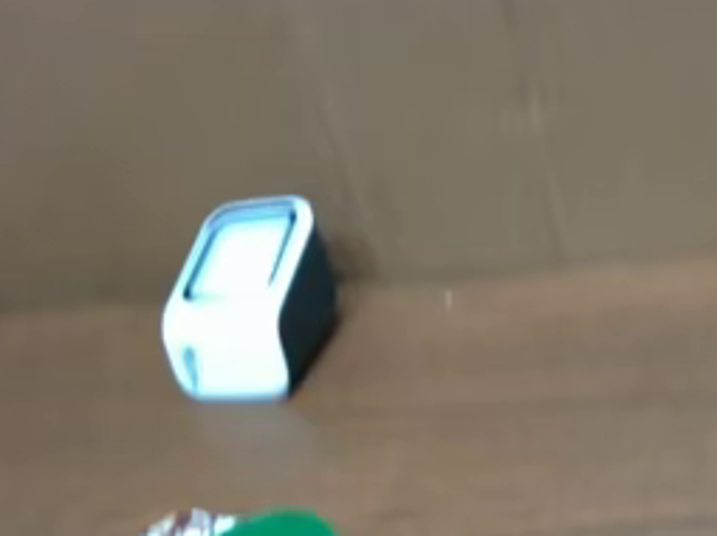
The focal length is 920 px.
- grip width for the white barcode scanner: 112 mm
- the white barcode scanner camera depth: 582 mm
